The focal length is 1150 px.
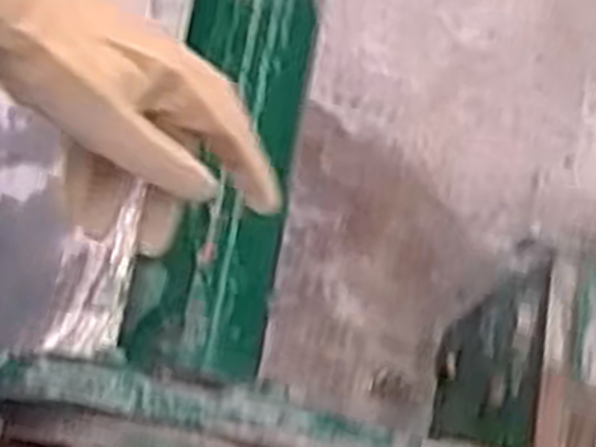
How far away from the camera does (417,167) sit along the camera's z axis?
142.3cm

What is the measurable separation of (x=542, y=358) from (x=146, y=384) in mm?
212

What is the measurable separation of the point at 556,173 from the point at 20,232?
65.3 cm

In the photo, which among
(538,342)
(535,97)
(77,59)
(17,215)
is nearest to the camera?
(77,59)

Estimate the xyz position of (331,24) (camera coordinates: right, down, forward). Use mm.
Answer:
(42, -249, 1449)

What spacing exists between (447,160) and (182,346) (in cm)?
81.9

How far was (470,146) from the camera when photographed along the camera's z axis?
1.438m

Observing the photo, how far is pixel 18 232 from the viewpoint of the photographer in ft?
4.330

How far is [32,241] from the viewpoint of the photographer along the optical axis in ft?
4.322

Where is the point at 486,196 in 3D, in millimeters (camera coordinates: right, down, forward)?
(227, -33, 1418)

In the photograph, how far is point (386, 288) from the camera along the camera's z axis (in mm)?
1385

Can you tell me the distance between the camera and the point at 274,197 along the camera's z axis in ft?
1.879

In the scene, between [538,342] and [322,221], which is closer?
[538,342]

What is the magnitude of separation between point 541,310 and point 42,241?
80.1 cm

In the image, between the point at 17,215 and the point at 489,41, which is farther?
the point at 489,41

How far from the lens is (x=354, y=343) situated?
1.359 m

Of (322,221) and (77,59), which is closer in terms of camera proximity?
(77,59)

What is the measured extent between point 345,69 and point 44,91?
0.988m

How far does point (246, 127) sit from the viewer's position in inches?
21.42

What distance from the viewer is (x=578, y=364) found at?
619mm

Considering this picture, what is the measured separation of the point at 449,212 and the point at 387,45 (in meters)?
0.227

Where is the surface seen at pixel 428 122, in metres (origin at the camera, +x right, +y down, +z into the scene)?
(0.159, -0.124, 1.441)

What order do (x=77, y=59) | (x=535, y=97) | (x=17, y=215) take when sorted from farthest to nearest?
(x=535, y=97) → (x=17, y=215) → (x=77, y=59)
